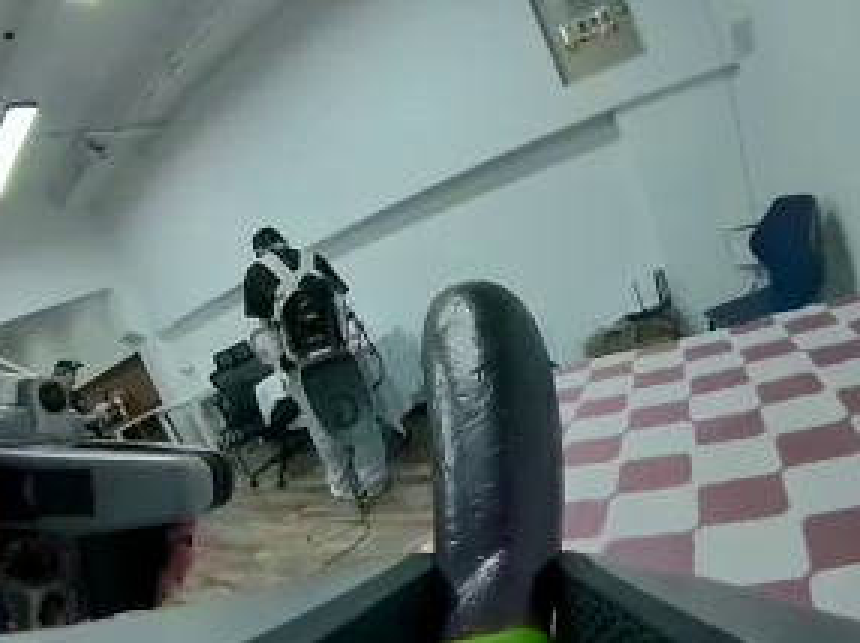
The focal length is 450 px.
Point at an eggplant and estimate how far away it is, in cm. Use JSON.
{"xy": [488, 371], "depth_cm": 11.3}
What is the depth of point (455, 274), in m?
2.879
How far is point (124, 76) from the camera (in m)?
2.518
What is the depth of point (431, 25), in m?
2.313
